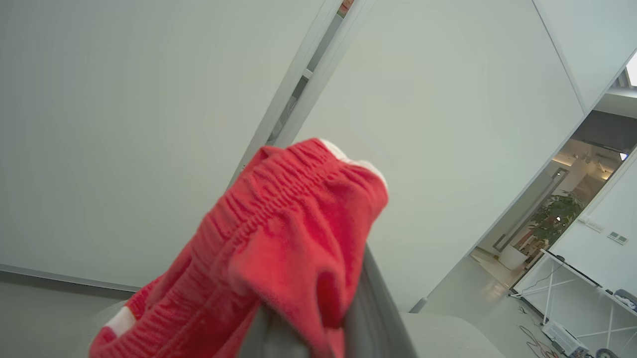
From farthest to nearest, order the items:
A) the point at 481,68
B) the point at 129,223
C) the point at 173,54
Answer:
the point at 481,68, the point at 129,223, the point at 173,54

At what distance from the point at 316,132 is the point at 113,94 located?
400 millimetres

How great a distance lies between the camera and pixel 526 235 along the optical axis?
11.248 ft

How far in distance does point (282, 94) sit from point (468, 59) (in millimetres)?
467

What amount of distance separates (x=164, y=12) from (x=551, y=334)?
3664 mm

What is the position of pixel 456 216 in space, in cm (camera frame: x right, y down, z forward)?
(50.9, 14.1, 89.0)

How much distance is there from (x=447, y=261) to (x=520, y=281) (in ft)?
9.20

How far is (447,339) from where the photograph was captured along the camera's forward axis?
0.63m

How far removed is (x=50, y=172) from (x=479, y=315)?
8.698 feet

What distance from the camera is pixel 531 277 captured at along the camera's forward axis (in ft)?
9.12

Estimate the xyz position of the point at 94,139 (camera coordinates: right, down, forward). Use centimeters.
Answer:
(-42.8, -7.4, 44.9)

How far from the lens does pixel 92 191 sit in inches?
19.14

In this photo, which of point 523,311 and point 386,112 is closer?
point 386,112

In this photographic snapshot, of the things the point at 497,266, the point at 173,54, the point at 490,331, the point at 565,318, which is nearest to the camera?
the point at 173,54

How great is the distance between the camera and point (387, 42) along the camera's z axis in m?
0.52

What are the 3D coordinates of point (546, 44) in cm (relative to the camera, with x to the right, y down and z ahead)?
(62.9, -37.1, 63.7)

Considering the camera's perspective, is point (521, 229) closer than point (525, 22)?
No

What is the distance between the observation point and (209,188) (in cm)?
56.9

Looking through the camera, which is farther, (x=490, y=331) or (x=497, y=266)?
(x=497, y=266)

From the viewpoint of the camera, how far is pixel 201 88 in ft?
1.54

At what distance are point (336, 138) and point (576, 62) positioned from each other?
0.81 metres

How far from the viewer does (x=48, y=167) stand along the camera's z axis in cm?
44.1

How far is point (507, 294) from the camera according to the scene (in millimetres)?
2757
